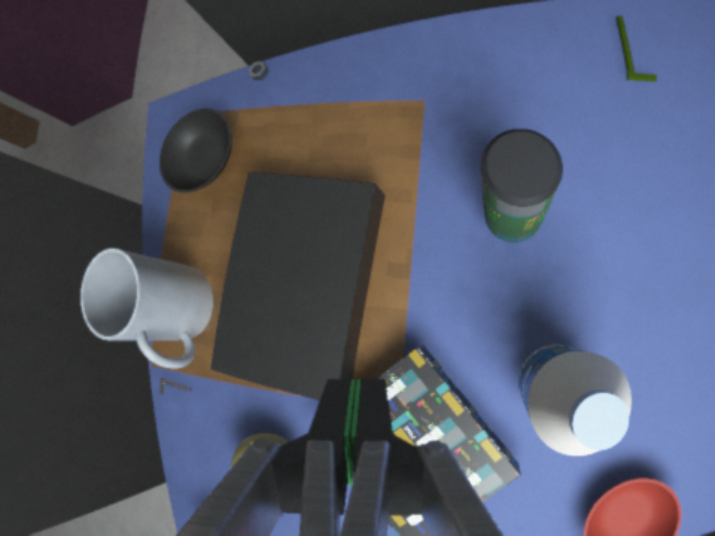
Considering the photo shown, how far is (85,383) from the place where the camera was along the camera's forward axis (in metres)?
0.708

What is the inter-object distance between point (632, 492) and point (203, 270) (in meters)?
0.479

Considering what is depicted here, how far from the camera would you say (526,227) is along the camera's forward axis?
1.078 ft

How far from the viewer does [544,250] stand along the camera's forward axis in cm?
38.5

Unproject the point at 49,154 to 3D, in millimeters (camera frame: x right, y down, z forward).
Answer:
(-1534, -553, 1904)

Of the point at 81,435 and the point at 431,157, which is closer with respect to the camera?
the point at 431,157

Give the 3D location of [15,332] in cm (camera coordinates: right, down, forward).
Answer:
(-53.6, 9.9, 58.3)

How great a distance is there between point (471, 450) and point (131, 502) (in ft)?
5.671

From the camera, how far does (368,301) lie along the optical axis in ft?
1.392

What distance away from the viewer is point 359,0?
0.715 metres

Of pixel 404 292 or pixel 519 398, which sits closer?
pixel 519 398

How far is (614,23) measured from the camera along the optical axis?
0.387 meters

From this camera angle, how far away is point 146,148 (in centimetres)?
53.1

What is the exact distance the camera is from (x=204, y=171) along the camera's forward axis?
492 mm

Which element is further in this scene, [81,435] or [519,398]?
[81,435]

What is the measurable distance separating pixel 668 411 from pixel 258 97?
1.731ft

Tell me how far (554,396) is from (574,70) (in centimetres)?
32.9
